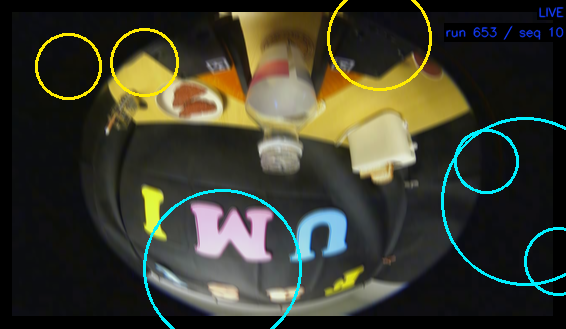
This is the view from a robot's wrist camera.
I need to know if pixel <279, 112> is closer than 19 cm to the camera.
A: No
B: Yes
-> B
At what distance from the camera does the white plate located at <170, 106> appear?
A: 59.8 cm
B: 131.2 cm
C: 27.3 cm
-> C
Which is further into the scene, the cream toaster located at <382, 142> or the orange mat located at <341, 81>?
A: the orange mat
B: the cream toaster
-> B
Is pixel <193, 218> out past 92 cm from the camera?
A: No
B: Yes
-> A
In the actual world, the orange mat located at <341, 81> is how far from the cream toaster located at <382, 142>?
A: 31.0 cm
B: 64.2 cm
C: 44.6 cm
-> A
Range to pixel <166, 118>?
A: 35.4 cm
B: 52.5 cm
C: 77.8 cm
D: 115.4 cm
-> A
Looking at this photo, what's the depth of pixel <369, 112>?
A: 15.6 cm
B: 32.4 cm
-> B
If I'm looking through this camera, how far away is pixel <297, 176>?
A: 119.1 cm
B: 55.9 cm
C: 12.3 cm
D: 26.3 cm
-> B
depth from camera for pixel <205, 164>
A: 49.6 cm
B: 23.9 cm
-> A
